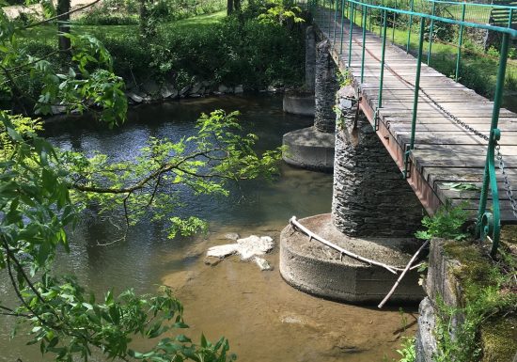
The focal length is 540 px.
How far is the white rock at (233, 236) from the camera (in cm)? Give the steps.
Edges: (224, 235), (240, 237)
True size ≈ 37.5 cm
Size in pixels = √((240 - 224)² + (237 - 235)²) = 16 px
Distance = focal length · true size / size in pixels = 540 · 37.5 / 16 = 1265.6 cm
